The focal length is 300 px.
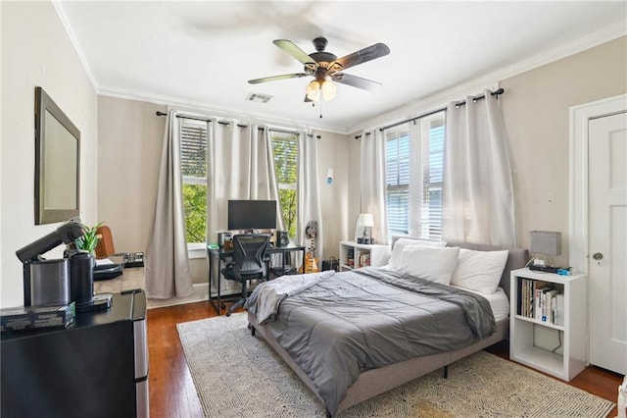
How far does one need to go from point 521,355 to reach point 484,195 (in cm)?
152

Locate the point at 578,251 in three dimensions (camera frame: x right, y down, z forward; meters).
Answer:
(2.23, 0.36, 2.55)

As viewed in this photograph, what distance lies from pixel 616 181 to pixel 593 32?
120cm

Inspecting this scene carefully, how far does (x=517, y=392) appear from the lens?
7.02 feet

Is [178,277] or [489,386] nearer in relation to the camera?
[489,386]

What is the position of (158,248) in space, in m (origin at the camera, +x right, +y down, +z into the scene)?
(-1.98, 0.50, 3.86)

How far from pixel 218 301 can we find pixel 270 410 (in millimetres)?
2066

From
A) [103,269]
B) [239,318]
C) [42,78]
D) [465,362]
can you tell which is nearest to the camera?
[42,78]

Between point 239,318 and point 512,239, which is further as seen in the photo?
point 239,318

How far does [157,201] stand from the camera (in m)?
3.87

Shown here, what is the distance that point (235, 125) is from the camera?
4355 millimetres

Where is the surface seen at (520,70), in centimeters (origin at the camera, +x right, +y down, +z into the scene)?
(201, -134, 293)

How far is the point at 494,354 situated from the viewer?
2709 millimetres

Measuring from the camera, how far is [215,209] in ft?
13.9

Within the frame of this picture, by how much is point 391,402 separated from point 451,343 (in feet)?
1.96

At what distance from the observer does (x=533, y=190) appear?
2.86 meters

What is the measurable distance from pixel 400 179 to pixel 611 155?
7.44ft

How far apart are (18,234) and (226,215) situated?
2.91 meters

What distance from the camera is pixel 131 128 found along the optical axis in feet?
12.5

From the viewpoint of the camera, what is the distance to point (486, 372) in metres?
2.40

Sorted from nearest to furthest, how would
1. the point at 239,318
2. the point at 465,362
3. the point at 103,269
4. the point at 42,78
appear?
1. the point at 42,78
2. the point at 103,269
3. the point at 465,362
4. the point at 239,318

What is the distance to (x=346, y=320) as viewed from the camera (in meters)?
2.04
